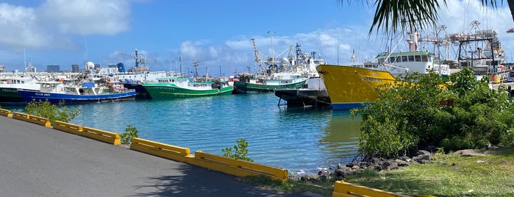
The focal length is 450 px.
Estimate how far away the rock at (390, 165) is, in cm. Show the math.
Endpoints: (382, 165), (397, 163)
True size: about 32.8 cm
Apparent size = sqrt((397 - 382)^2 + (165 - 163)^2) = 15 px
Distance from the camera = focal length * true size / apparent size = 450 * 32.8 / 15 = 984.0 cm
